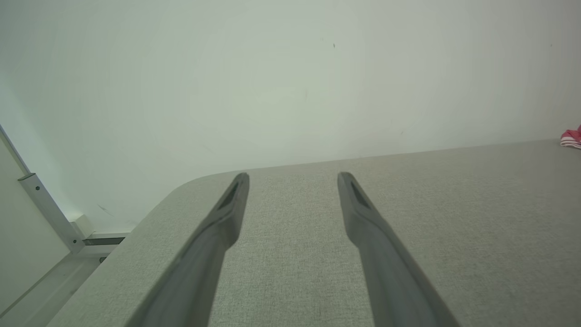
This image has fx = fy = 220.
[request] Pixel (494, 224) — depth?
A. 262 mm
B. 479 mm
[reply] A
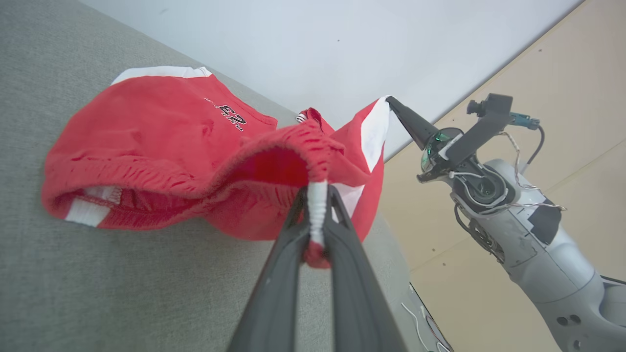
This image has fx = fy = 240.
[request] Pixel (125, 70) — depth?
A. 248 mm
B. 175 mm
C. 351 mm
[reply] A
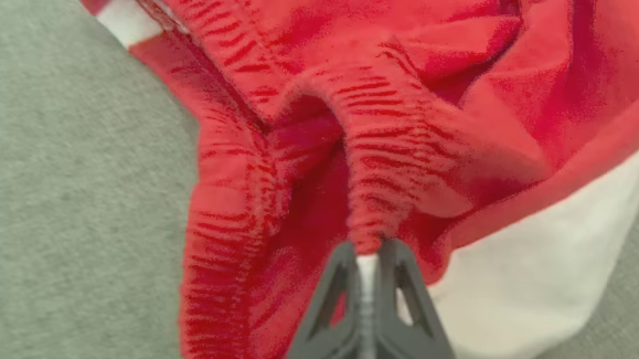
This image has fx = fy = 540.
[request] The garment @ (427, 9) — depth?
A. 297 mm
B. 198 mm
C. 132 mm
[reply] B
